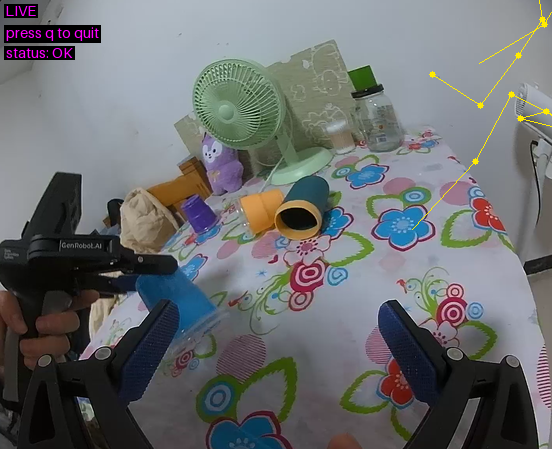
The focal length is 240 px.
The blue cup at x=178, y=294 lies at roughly 19.7 cm from the camera.
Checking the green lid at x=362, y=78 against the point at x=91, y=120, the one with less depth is the green lid at x=362, y=78.
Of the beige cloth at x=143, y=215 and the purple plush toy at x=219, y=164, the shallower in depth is the purple plush toy.
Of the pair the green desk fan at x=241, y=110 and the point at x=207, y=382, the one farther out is the green desk fan at x=241, y=110.
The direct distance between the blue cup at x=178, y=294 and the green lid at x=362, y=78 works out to 48.5 cm.
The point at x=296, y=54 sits 51.4 cm from the camera.
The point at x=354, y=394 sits 14.1 cm from the camera.
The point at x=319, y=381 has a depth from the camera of 16.3 cm.
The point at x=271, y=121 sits 46.2 cm from the camera.
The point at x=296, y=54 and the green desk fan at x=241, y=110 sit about 25.6 cm from each other.
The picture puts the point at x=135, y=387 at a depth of 6.0 cm.
